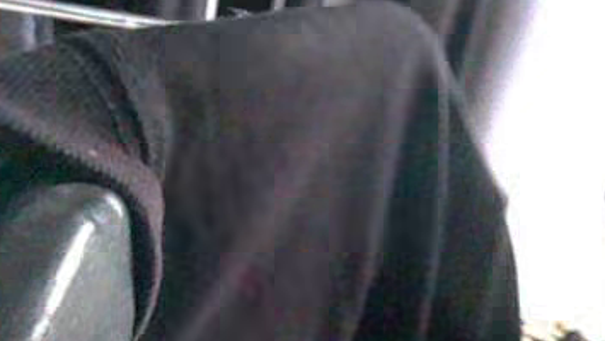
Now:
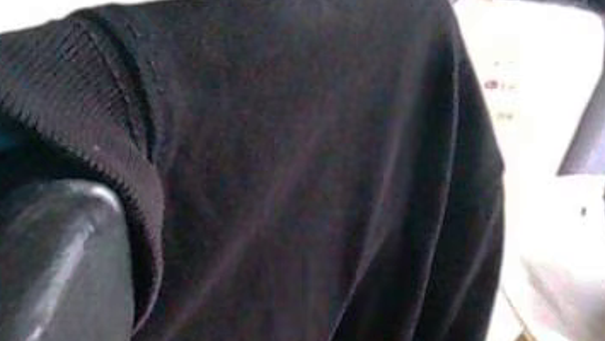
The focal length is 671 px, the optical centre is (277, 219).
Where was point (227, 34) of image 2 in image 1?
on the gripper
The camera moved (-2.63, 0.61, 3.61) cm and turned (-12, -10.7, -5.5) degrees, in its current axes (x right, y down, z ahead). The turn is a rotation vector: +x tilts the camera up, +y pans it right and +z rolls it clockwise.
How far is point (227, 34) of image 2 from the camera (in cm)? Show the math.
Match in image 1: it moves with the camera, so can't triangulate
Estimated depth ≈ 10.5 cm
